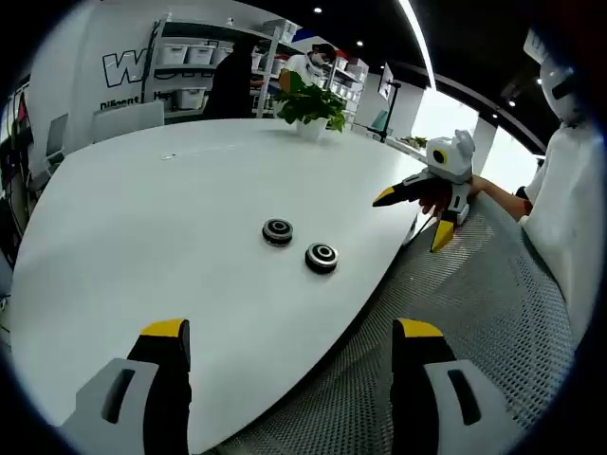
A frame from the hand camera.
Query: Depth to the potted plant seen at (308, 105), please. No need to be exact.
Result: About 78 cm
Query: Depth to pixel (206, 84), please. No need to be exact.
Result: About 193 cm
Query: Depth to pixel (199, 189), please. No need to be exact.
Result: About 35 cm
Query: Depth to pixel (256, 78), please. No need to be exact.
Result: About 220 cm
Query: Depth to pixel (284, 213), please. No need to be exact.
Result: About 35 cm
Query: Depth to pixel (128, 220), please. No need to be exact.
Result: About 24 cm
